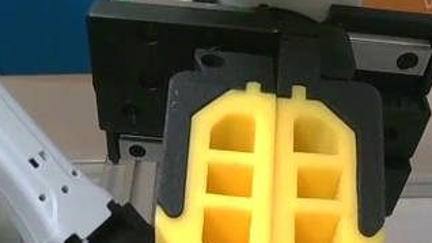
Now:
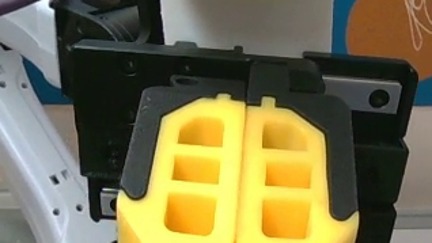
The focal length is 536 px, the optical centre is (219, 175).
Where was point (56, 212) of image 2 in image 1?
[42, 197]
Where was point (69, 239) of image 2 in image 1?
[62, 225]
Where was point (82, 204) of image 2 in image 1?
[67, 183]
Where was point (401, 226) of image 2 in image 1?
[414, 194]
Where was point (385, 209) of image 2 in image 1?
moved
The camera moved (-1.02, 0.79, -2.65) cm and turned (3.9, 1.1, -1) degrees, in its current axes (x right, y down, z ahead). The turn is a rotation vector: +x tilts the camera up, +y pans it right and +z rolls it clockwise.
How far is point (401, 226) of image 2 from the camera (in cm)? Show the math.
Match in image 1: (414, 194)
Lens distortion: small
Corrected for the turn = (414, 194) rotated by (-3.9, -1.1, 1) degrees = (403, 234)
Parallax in y = 234 - 226 = 8 px, too small to triangulate
Depth by eye ≈ 73.2 cm
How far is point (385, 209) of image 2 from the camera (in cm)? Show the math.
Match in image 1: it moved, so can't triangulate
Depth by eye ≈ 16.5 cm
